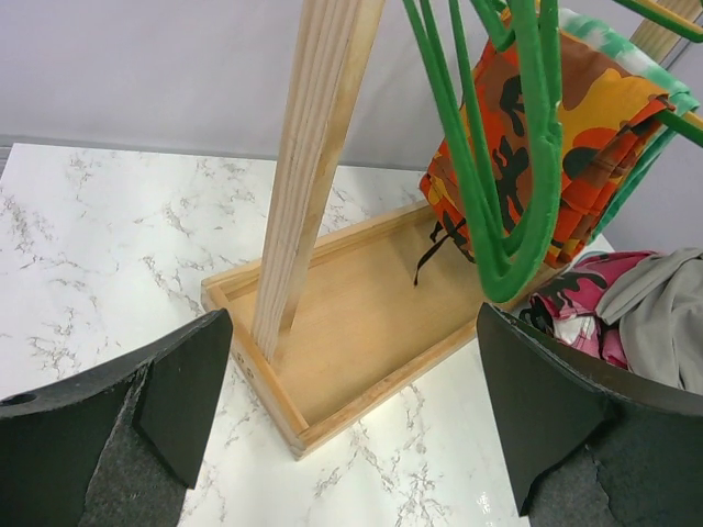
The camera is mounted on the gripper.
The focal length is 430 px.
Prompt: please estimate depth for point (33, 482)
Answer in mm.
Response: 62 millimeters

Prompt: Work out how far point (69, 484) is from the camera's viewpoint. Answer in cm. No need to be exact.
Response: 7 centimeters

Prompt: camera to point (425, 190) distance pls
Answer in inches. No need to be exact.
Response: 26 inches

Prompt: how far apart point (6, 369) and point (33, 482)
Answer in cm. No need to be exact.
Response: 51 centimeters

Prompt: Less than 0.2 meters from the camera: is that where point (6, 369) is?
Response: nope

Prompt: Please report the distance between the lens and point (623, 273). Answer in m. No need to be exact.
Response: 0.58 meters

